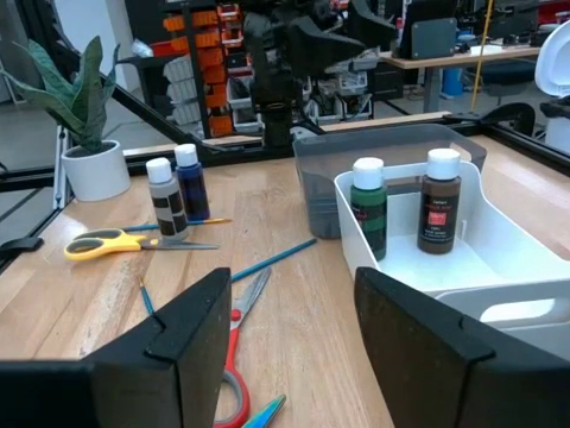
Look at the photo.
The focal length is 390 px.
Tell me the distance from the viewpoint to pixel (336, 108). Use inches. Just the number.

94.9

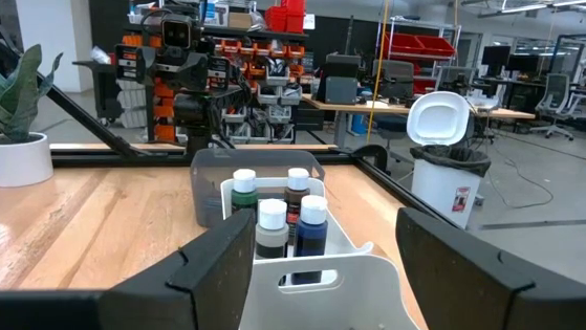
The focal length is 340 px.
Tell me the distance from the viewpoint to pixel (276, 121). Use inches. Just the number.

93.9

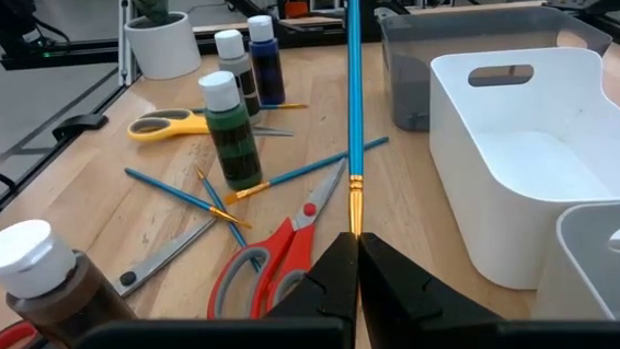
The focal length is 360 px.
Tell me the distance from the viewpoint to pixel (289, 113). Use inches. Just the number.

16.8

